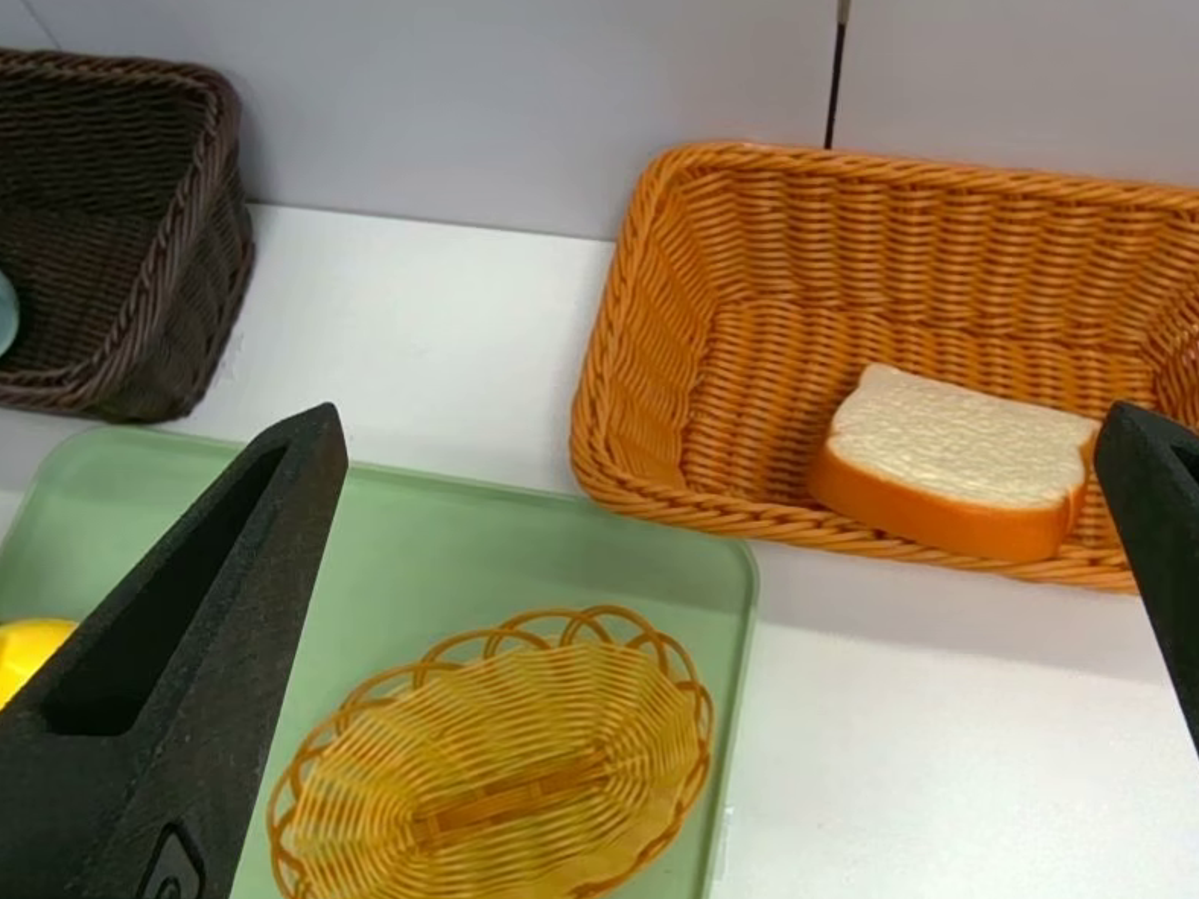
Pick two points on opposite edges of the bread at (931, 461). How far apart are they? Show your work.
True span ~ 10.0 cm
Edges: (826, 435), (1084, 501)
Span in pixels = sqrt((1084 - 826)**2 + (501 - 435)**2) = 266 px
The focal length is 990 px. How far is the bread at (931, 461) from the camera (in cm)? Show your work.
Distance from the camera = focal length * true span / span in pixels = 990 * 10.0 / 266 = 37.2 cm
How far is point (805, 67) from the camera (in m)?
0.430
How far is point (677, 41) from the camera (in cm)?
43.2
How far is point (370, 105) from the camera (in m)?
0.508
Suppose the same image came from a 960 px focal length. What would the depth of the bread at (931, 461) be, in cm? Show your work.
Distance from the camera = focal length * true span / span in pixels = 960 * 10.0 / 266 = 36.1 cm
